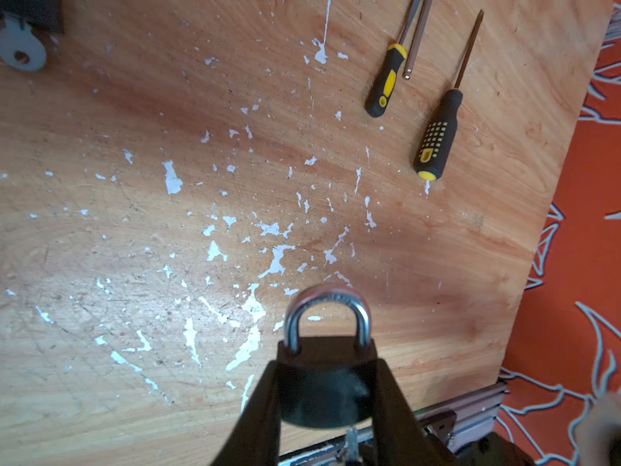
Depth ordering question: the steel shackle at <328, 296> in front of point <170, 329> relative to the camera?

Yes

Under 3.5 cm from the camera, the padlock at <324, 387>?

No

Guess how far point <588, 207> is from the lens.

49.3 cm

Could you check which is nearer to the camera, point <57, 238> or point <559, 60>?

Point <57, 238>

